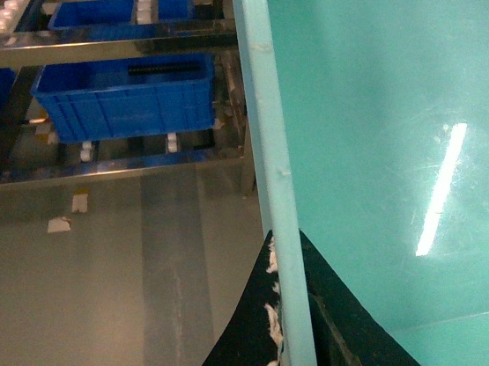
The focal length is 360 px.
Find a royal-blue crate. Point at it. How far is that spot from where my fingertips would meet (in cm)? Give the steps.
Where the fingertips would meet: at (279, 244), depth: about 10.0 cm
Royal-blue crate: at (94, 101), depth: about 84.6 cm
Forward = object depth - fingertip depth = 84.6 - 10.0 = 74.6 cm
Right of the fingertips: about -36.8 cm
Down from the fingertips: about -16.8 cm
Total distance = sqrt(forward^2 + right^2 + down^2) = sqrt(74.6^2 + (-36.8)^2 + (-16.8)^2) = 84.9 cm
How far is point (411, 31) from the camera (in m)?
0.173
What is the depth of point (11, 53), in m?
0.529
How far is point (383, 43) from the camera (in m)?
0.171
